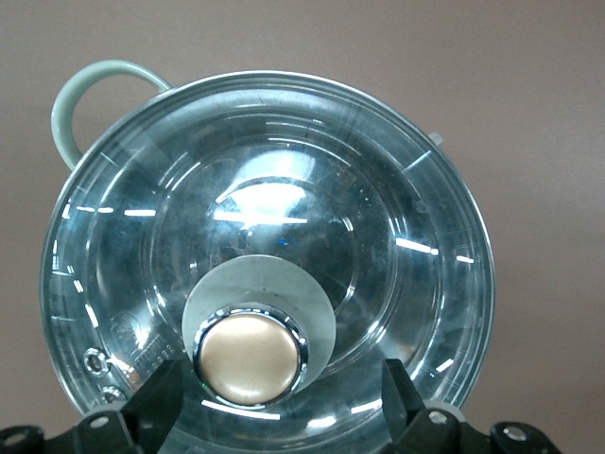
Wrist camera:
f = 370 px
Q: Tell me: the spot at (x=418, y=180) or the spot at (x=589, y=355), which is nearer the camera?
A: spot at (x=418, y=180)
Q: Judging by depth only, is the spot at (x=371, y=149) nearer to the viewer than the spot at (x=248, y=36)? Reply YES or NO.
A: YES.
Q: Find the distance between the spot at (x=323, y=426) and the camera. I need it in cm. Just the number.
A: 22.6
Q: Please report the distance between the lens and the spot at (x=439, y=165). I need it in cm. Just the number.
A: 19.6
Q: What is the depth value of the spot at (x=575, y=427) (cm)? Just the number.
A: 37.2
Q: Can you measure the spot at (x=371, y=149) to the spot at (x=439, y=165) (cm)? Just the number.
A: 3.8
